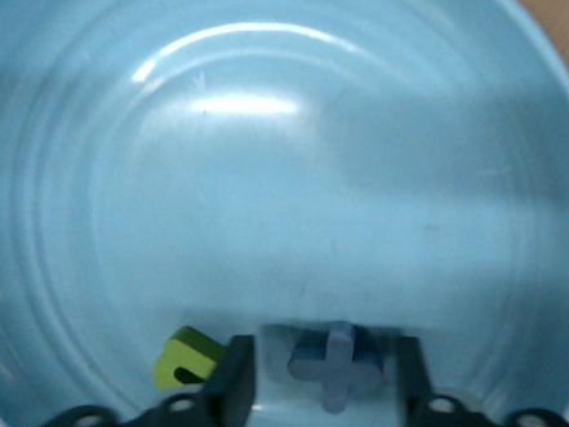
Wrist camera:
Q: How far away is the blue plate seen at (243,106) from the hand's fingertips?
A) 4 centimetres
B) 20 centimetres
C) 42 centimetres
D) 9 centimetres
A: D
